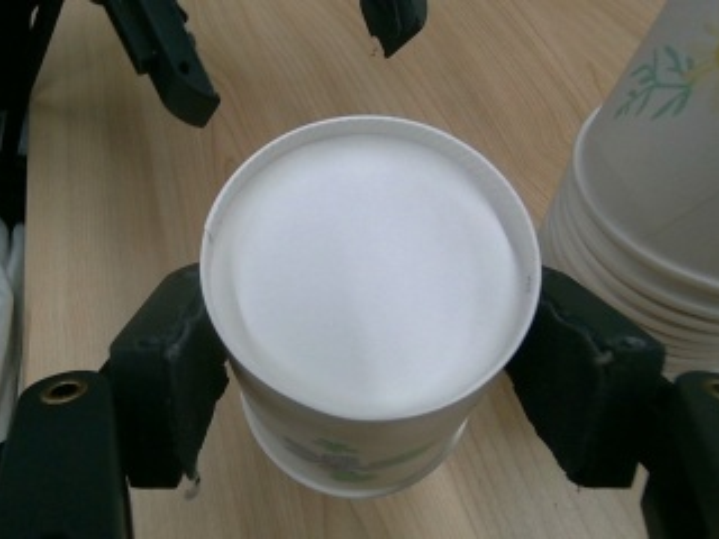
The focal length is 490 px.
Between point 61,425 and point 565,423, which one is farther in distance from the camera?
point 565,423

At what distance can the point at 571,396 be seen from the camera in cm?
7.9

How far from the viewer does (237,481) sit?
0.635 feet

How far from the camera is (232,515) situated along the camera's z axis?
187mm

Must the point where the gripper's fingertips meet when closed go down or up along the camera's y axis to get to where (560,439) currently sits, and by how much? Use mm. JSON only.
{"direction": "down", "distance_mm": 21}

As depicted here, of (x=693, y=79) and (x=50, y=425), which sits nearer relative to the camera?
(x=50, y=425)

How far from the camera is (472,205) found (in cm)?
9.0

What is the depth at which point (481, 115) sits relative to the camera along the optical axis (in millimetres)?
290

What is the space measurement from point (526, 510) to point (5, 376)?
9.23 inches

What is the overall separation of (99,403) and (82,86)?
348mm

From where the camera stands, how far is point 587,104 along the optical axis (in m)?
0.29

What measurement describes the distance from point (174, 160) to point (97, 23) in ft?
0.60

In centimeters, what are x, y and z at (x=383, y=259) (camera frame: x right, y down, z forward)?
(0.4, -0.2, 8.6)

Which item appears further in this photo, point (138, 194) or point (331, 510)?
point (138, 194)

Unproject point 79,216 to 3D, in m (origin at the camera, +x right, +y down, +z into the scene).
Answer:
(-0.162, -0.031, 0.270)

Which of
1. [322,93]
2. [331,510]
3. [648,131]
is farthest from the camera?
[322,93]

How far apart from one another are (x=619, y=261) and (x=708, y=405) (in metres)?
0.06

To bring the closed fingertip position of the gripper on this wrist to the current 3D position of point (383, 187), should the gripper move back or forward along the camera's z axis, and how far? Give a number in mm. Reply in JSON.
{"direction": "back", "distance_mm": 22}

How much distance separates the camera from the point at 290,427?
8.2cm

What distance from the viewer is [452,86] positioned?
0.30 metres

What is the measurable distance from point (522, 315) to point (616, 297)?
6.6cm

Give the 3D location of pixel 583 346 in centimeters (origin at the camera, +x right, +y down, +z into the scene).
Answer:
(3.3, 1.2, 7.5)

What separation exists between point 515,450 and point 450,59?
0.24 metres

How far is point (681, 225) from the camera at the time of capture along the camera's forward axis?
0.11m

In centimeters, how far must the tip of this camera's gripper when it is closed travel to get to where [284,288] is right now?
3.2

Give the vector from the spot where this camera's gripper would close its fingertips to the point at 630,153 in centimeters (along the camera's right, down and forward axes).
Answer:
(6.0, -3.2, 0.1)

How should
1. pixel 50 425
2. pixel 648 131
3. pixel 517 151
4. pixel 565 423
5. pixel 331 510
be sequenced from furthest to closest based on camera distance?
pixel 517 151
pixel 331 510
pixel 648 131
pixel 565 423
pixel 50 425
